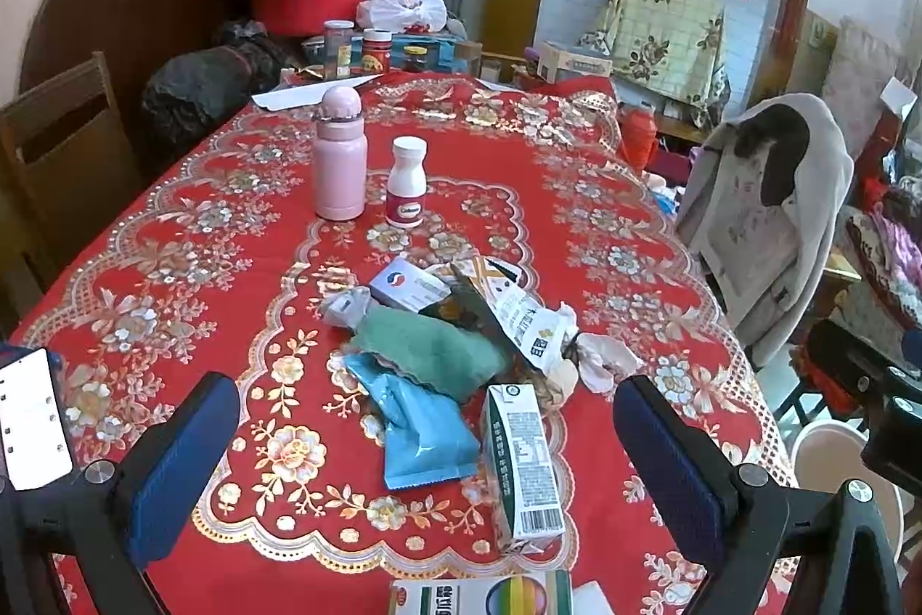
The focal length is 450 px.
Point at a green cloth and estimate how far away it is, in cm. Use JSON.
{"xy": [425, 345], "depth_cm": 34.5}
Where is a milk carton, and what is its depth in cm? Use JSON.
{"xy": [522, 469], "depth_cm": 26.3}
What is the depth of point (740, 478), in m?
0.063
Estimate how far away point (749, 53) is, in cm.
240.6
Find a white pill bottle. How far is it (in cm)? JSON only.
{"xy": [406, 183], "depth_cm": 53.7}
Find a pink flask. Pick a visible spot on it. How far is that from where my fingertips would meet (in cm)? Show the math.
Where the fingertips would meet: at (425, 374), depth ~ 13.1 cm
Pink flask: at (339, 163), depth ~ 51.9 cm
Ahead = object depth - fingertip depth = 51.9 - 13.1 = 38.8 cm
Right of the fingertips ~ -10.3 cm
Down from the fingertips ~ -14.8 cm
Total distance = sqrt(ahead**2 + right**2 + down**2) = sqrt(38.8**2 + (-10.3)**2 + (-14.8)**2) = 42.8 cm
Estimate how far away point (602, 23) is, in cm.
237.4
